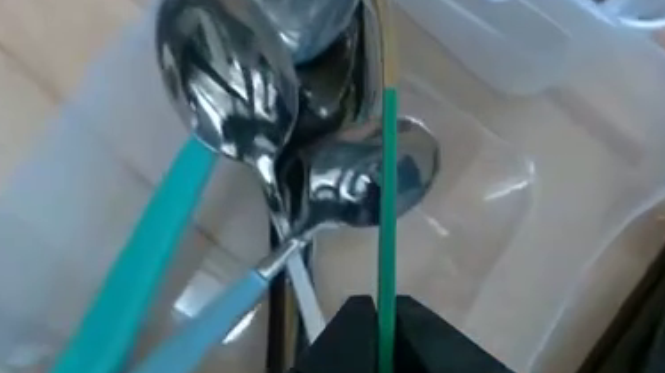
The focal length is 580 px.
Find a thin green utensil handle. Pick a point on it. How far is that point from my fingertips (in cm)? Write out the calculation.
Where the fingertips would meet: pixel (393, 328), depth ≈ 10.9 cm
Thin green utensil handle: pixel (84, 372), depth ≈ 19.2 cm
Forward = object depth − fingertip depth = 19.2 − 10.9 = 8.3 cm
Right of the fingertips ≈ -9.5 cm
Down from the fingertips ≈ 2.9 cm
Distance = √(forward² + right² + down²) = √(8.3² + (-9.5)² + 2.9²) = 12.9 cm
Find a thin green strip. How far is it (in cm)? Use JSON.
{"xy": [388, 336], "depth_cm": 8.9}
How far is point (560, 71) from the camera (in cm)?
23.3
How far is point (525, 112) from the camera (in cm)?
23.0
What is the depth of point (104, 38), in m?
0.220
